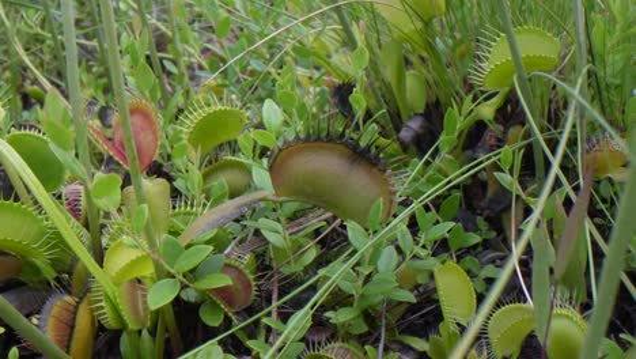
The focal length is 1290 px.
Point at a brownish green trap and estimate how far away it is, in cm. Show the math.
Location: (332, 178)
Edge pixels: (271, 161), (393, 196)
Span in the image = √((393 − 271)² + (196 − 161)²) = 127 px
Actual span ≈ 3.1 cm
Depth = focal length × actual span ÷ span in the image = 1290 × 3.1 ÷ 127 = 31.5 cm
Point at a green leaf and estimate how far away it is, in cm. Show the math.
Location: (574, 229)
Edge pixels: (557, 280), (591, 166)
Span in the image = √((591 − 557)² + (280 − 166)²) = 119 px
Actual span ≈ 2.3 cm
Depth = focal length × actual span ÷ span in the image = 1290 × 2.3 ÷ 119 = 24.9 cm
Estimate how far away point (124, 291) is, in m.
0.296
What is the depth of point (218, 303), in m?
0.305
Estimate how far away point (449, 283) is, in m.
0.297
